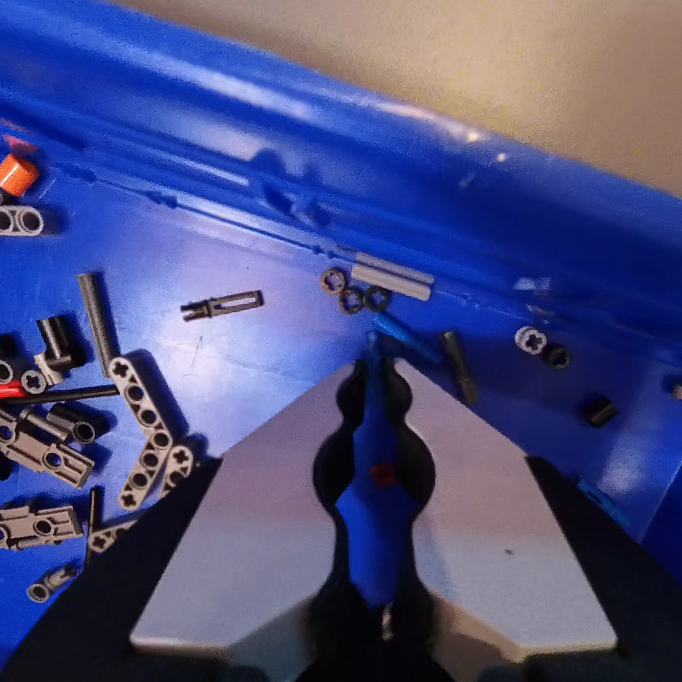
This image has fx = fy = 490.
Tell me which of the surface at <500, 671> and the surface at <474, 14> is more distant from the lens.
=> The surface at <474, 14>
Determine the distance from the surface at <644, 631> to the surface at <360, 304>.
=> About 10.6 centimeters
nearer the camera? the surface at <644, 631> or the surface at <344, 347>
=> The surface at <644, 631>
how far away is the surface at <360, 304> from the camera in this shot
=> About 14.5 centimeters
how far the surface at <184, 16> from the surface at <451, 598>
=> About 15.3 centimeters
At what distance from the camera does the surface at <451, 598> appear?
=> About 6.2 centimeters
